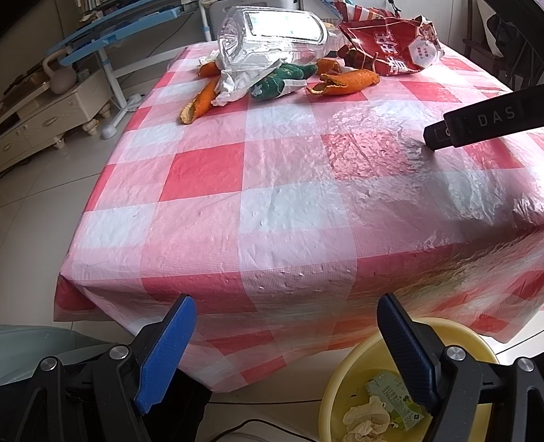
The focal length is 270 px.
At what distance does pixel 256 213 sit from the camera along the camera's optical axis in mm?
153

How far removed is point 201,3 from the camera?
0.913 m

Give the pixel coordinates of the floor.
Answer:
[42, 211]

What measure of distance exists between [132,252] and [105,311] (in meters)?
0.057

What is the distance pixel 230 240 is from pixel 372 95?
0.205 meters

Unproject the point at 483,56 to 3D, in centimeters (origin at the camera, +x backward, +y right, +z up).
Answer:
(-89.6, 107.6, 86.1)

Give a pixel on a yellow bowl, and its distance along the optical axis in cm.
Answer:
(335, 384), 23.1 cm

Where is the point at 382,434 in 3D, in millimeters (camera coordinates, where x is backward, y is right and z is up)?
(-331, 184, -365)

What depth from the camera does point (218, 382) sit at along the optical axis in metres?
0.284

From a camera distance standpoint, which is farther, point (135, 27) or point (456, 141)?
point (135, 27)

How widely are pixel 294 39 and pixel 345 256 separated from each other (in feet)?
0.696

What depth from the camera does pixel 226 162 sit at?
189mm

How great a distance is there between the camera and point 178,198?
0.558ft

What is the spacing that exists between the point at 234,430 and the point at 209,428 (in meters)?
0.052

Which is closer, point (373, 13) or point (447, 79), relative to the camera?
point (373, 13)

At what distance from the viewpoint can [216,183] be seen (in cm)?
17.5

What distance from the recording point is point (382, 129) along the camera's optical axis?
0.197m

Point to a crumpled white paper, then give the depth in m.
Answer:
(237,83), 0.228 m

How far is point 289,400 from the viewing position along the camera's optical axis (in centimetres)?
43.4

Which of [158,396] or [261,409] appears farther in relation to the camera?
[261,409]
